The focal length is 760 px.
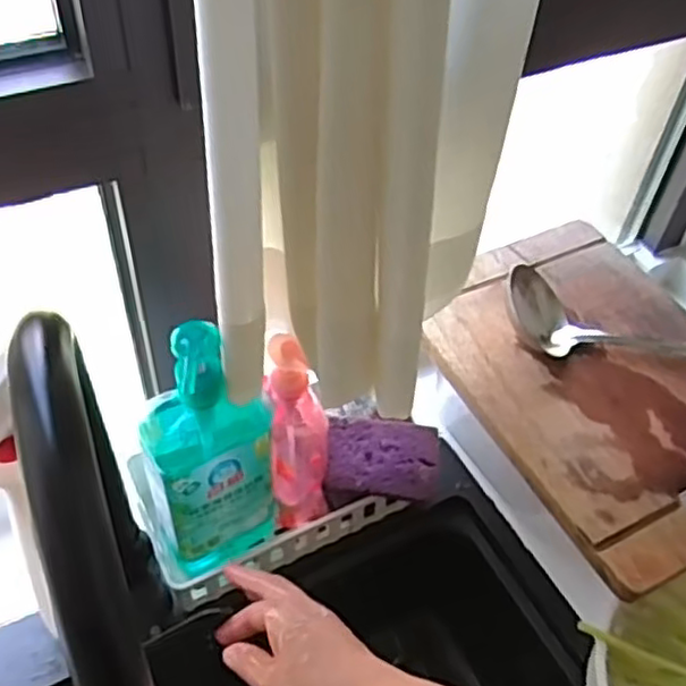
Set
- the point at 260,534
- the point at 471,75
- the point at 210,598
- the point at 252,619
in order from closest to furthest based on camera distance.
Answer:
the point at 471,75 → the point at 252,619 → the point at 210,598 → the point at 260,534

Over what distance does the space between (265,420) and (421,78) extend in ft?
1.01

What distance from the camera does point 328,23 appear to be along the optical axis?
1.147ft

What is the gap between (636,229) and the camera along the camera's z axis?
0.95m

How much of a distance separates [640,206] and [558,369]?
0.33m

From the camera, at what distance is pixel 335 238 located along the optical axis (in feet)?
1.44

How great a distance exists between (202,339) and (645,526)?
0.38 meters

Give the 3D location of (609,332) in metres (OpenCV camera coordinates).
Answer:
(0.262, -0.010, 0.751)

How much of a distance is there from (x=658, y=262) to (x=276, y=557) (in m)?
0.58

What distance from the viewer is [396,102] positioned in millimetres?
374

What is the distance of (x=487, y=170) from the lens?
54.9cm

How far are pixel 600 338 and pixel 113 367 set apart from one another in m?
0.47

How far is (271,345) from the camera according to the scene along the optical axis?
22.87 inches

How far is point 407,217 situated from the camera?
16.68 inches

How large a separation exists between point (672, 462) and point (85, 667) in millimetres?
521

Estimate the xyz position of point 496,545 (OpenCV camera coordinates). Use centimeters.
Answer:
(14.7, 19.5, 73.5)

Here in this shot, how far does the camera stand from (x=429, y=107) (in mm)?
376

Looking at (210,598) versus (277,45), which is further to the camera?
(210,598)

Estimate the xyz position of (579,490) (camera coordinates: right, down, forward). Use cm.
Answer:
(19.3, 12.0, 62.4)

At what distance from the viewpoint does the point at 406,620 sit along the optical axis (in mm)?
884

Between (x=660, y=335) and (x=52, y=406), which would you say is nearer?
(x=52, y=406)

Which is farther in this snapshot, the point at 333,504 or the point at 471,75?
the point at 333,504

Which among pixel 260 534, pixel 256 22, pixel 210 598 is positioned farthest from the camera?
pixel 260 534
